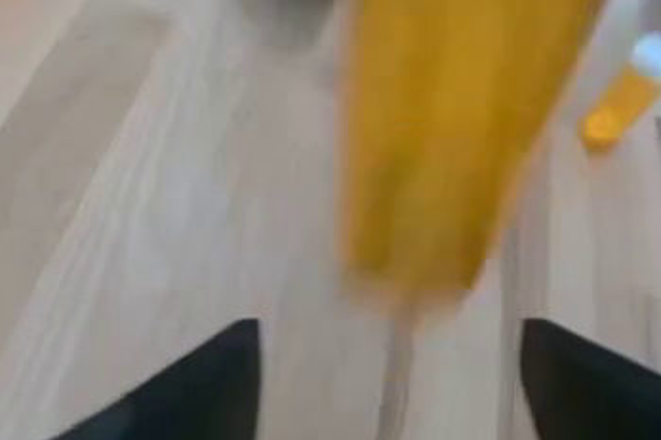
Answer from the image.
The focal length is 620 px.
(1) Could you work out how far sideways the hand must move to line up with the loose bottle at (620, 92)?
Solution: right 5.3 in
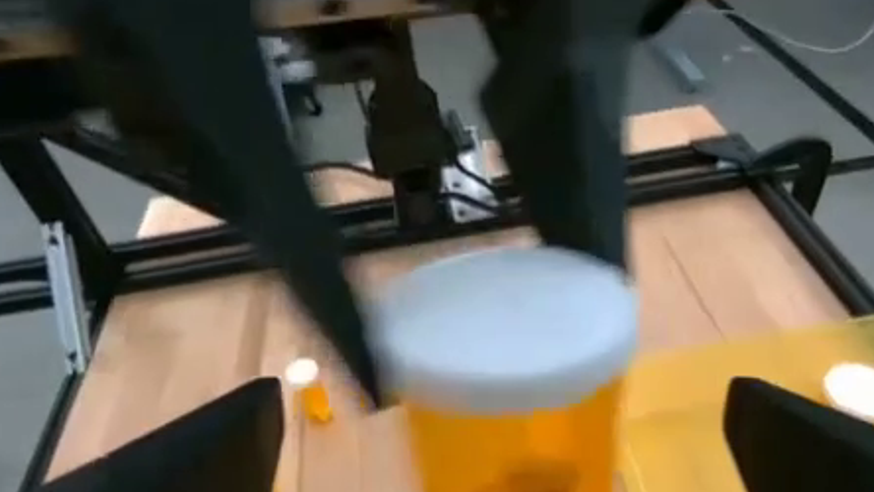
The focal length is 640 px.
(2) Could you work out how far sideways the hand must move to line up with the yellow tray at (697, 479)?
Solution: right 7.0 in
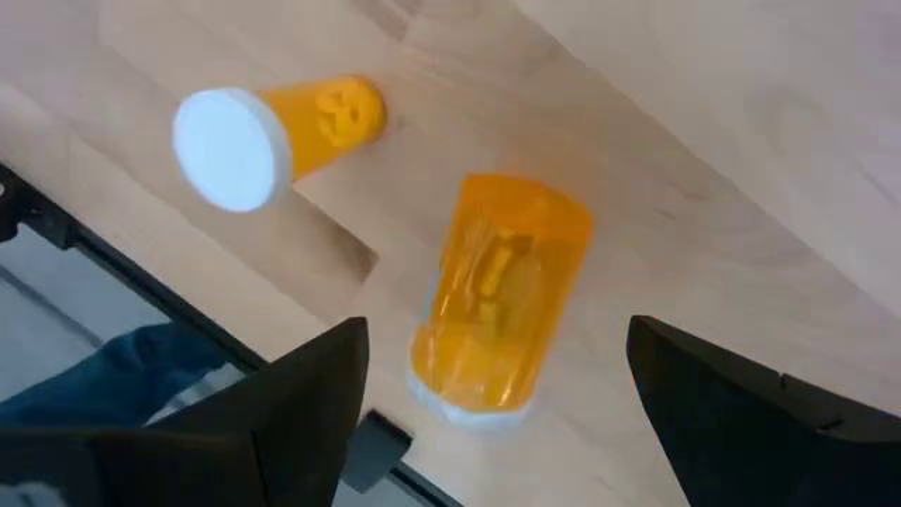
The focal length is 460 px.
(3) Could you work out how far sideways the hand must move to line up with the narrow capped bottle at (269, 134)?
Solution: left 1.9 in
